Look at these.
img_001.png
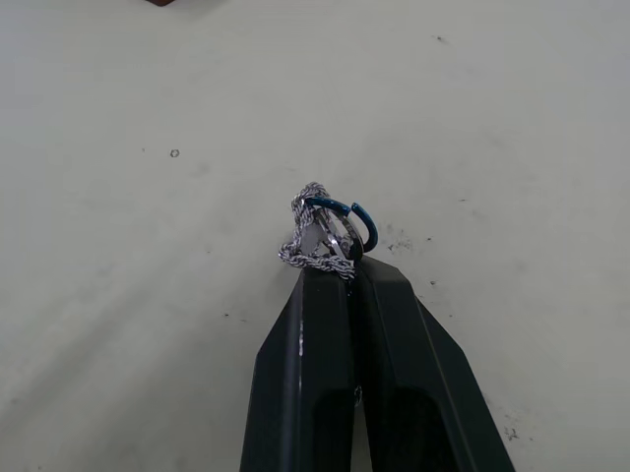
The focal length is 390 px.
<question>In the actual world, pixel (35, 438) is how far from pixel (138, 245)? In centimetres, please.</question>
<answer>4.8 centimetres</answer>
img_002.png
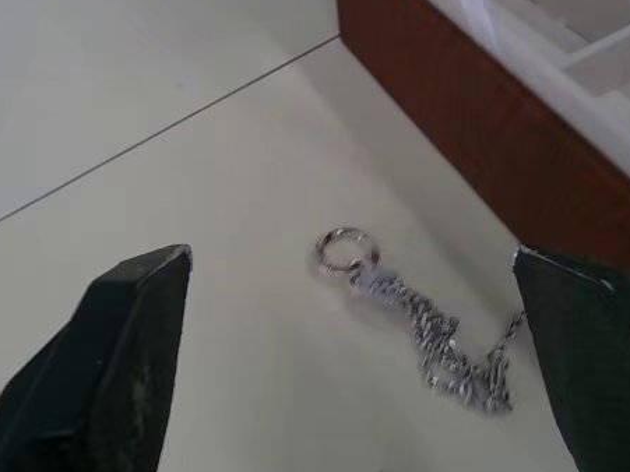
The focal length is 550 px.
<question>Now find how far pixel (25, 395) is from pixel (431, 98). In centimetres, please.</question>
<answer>15.4 centimetres</answer>
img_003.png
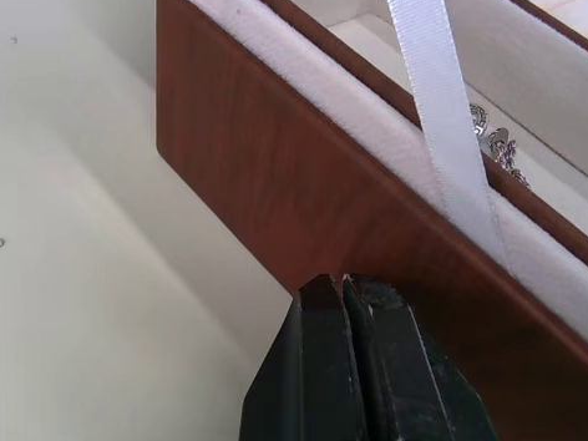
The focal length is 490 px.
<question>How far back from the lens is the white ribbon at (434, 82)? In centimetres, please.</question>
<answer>7.2 centimetres</answer>
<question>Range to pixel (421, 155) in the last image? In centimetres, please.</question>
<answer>7.9 centimetres</answer>
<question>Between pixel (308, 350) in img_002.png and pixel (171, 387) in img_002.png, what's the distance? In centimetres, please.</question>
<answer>7.8 centimetres</answer>
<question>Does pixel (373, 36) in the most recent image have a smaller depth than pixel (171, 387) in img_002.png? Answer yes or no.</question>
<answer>no</answer>
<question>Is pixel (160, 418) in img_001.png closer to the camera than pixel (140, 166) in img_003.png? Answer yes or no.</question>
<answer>yes</answer>
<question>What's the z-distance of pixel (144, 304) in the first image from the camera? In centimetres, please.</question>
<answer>9.7 centimetres</answer>
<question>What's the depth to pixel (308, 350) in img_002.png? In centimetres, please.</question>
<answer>16.2 centimetres</answer>
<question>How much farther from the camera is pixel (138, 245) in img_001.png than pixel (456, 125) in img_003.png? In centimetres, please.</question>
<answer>3.3 centimetres</answer>
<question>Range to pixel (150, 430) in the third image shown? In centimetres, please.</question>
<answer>9.9 centimetres</answer>
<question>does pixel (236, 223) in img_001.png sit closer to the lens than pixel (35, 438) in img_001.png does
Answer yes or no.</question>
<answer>no</answer>
